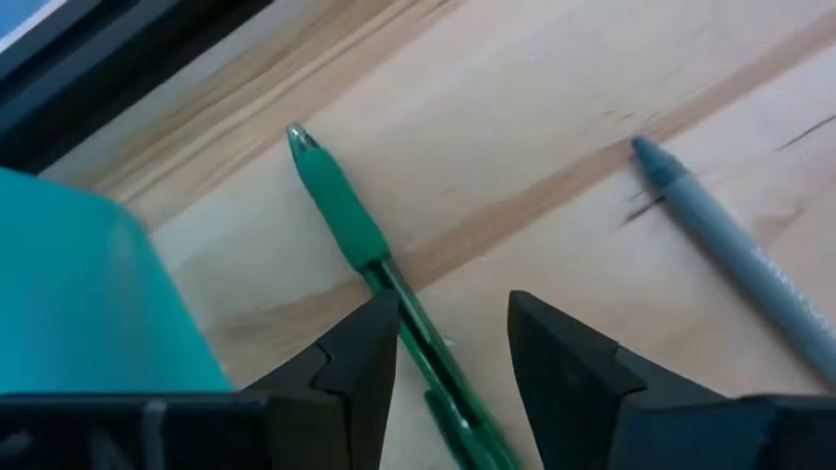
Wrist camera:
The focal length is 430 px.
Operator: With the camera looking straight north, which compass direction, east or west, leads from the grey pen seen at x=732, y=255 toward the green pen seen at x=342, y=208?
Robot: west
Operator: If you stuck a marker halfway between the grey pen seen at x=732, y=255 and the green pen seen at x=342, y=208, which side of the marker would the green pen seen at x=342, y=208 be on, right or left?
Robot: left
